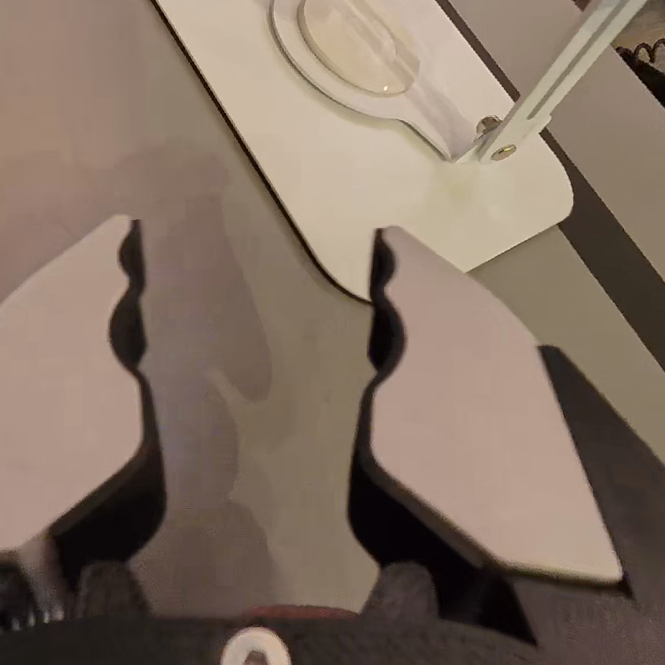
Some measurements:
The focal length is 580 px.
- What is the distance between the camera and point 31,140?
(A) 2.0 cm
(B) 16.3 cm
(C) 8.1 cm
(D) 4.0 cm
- (B) 16.3 cm
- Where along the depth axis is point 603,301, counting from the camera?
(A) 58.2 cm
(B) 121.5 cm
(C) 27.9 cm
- (C) 27.9 cm
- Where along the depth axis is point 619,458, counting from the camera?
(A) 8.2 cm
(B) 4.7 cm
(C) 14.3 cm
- (A) 8.2 cm
